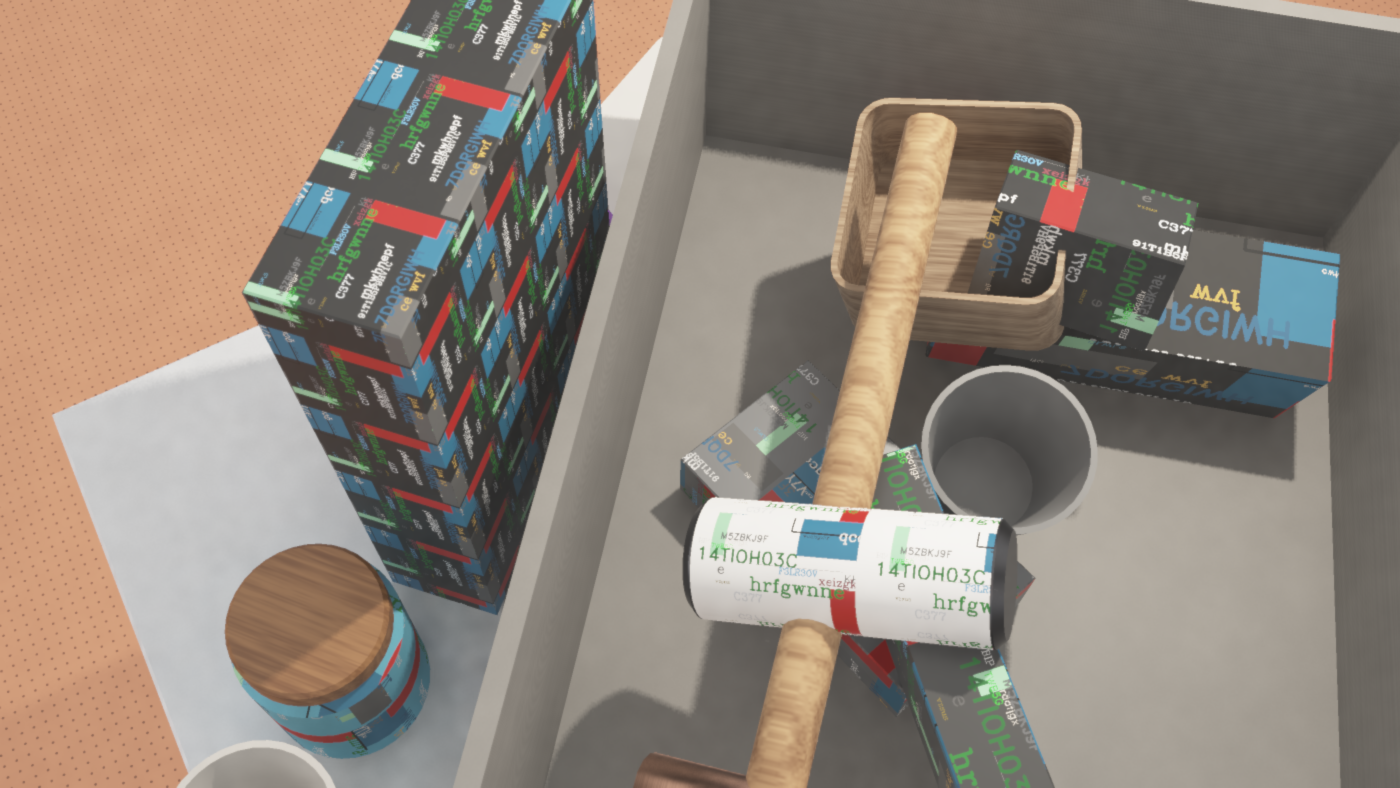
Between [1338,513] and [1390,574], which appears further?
[1338,513]

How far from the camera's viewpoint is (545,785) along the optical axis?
0.649 meters

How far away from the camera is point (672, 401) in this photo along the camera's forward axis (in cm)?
75.0

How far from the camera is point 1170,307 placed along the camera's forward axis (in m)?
0.694

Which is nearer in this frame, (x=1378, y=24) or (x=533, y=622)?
(x=533, y=622)

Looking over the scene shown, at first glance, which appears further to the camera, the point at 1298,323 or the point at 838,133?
the point at 838,133

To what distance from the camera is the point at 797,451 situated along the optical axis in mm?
694

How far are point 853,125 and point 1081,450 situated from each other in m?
0.279

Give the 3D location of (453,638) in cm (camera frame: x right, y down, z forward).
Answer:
(-12.6, 12.5, 68.6)

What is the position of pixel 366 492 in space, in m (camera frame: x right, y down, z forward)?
(-0.147, 0.043, 0.591)

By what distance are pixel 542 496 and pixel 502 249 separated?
10.0 cm

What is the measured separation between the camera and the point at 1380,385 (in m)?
0.692

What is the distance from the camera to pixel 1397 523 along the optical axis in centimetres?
64.5

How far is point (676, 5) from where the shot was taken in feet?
2.189

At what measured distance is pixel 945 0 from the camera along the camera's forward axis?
0.706m

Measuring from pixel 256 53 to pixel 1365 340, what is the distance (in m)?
1.369

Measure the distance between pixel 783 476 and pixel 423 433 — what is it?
232 millimetres
